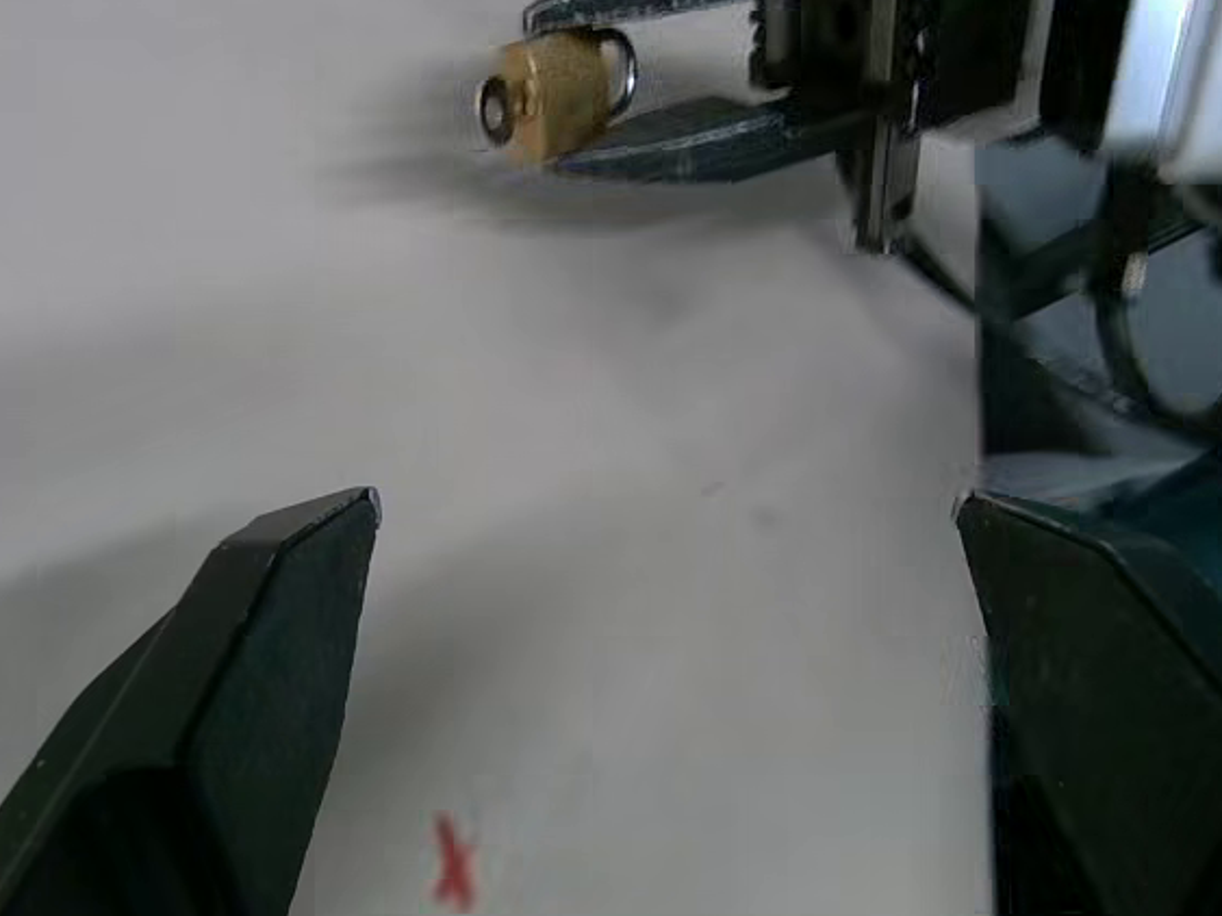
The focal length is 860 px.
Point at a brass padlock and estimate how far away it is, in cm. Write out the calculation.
Location: (545, 103)
Endpoints: (479, 116), (636, 73)
Size in pixels = sqrt((636 - 479)^2 + (116 - 73)^2) = 163 px
Real size ≈ 3.4 cm
Depth = focal length * real size / size in pixels = 860 * 3.4 / 163 = 17.9 cm
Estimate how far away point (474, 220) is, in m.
0.191
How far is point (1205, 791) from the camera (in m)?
0.063
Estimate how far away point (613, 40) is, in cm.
17.3
